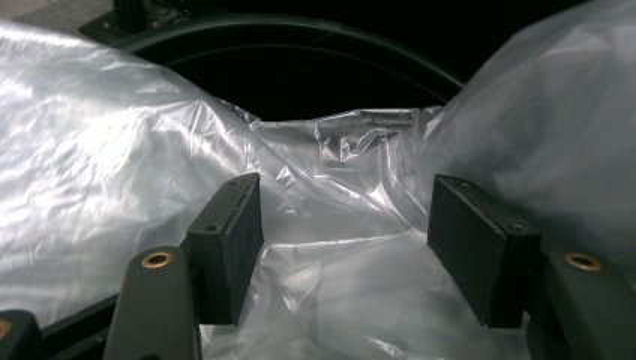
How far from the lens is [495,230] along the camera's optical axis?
69 mm

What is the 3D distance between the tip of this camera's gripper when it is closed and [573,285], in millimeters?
68

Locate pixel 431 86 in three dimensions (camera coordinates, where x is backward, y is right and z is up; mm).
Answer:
(-199, 70, 58)

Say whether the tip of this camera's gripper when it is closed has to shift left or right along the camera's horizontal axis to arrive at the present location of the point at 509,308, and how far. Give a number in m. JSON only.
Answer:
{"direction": "right", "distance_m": 0.032}

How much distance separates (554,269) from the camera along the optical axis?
6.1 cm

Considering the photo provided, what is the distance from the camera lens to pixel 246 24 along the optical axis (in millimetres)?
174

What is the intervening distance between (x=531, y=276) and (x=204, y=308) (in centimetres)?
6.9

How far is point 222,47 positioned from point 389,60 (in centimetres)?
9.8

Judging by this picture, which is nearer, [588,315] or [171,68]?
[588,315]

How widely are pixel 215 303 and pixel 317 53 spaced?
0.166 m

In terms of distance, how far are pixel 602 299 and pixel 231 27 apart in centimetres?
18.0

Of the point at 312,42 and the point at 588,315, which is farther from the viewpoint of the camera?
the point at 312,42

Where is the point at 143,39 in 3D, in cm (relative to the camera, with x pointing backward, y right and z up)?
(-14.7, -8.0, 6.4)

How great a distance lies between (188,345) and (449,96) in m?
0.194

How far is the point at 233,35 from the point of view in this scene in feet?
0.571

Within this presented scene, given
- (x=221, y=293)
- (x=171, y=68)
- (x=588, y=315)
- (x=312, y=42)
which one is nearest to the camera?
(x=588, y=315)

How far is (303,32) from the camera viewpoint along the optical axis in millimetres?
189

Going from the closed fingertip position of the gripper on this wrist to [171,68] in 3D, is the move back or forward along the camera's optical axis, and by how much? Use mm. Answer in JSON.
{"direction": "forward", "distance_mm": 51}

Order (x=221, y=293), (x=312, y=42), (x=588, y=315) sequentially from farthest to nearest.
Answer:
1. (x=312, y=42)
2. (x=221, y=293)
3. (x=588, y=315)

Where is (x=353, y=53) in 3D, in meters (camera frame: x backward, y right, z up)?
(-0.200, 0.022, 0.078)

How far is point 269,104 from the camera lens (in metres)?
0.218

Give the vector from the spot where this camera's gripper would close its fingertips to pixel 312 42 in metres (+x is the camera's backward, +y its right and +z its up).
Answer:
(-0.080, -0.013, 0.089)

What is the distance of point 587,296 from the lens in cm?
5.4

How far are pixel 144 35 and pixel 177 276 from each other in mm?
136

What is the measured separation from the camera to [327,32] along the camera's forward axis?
7.54 inches

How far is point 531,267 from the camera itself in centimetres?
6.8
